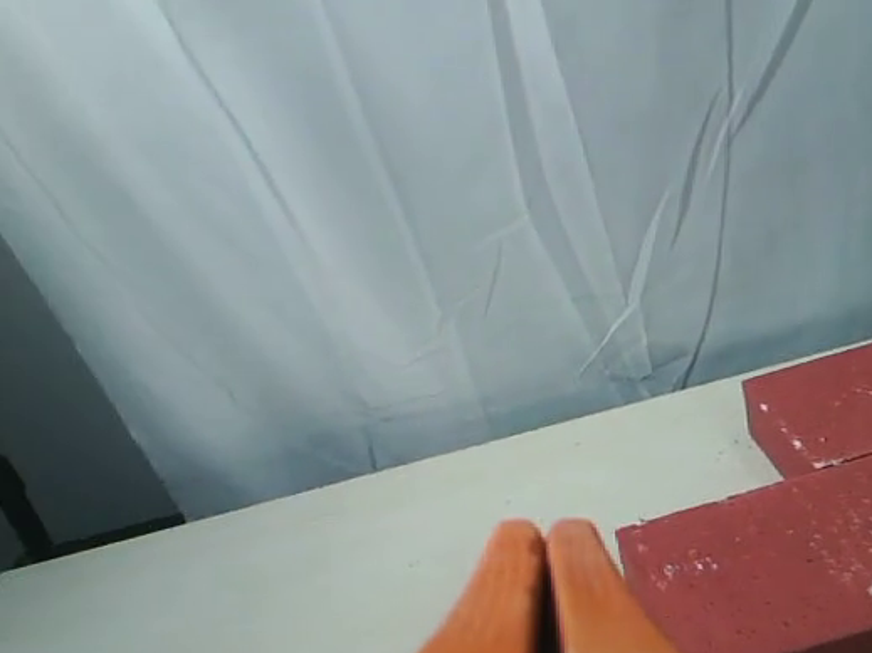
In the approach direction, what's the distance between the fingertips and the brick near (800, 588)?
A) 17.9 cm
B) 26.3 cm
B
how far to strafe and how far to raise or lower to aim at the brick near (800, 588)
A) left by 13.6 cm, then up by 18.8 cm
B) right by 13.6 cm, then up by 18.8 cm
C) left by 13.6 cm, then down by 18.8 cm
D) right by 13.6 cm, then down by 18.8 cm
D
